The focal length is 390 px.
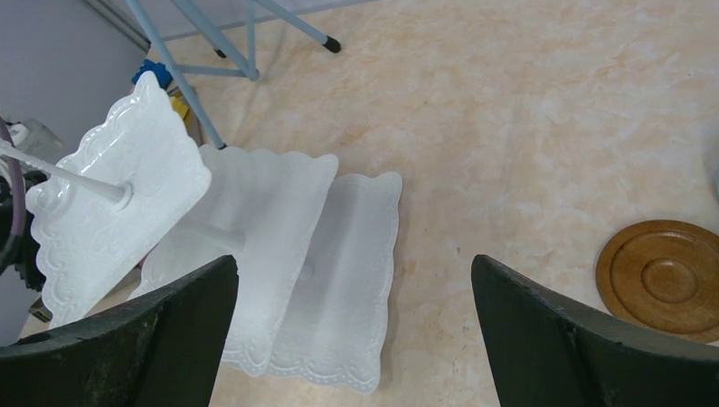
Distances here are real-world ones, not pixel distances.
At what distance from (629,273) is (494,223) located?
13.0cm

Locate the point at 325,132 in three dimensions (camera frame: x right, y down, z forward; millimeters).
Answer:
(-49, -102, 568)

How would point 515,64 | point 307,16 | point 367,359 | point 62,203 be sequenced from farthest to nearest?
point 307,16 → point 515,64 → point 367,359 → point 62,203

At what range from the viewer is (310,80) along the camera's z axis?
0.622 meters

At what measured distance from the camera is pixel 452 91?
507mm

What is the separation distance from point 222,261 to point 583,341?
108 millimetres

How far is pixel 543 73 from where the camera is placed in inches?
18.29

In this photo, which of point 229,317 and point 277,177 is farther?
point 277,177

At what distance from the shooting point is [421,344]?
0.404 meters

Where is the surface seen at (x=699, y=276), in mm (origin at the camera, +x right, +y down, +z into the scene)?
(292, 62, 326)

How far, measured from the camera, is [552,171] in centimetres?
41.8

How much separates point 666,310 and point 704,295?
32mm

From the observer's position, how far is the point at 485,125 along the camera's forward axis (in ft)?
1.540

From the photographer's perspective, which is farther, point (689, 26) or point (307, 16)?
point (307, 16)

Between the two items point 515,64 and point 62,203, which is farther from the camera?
point 515,64

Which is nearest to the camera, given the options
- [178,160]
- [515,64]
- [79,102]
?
[178,160]

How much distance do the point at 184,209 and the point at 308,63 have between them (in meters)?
0.466

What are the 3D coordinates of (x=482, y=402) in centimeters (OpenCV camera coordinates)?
(11.6, 18.7, 36.2)

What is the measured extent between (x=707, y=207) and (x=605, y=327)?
0.380m

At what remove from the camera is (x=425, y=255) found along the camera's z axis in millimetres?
439

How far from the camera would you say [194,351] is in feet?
0.357

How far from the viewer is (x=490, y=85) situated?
488 millimetres

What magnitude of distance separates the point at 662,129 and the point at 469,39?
257 mm
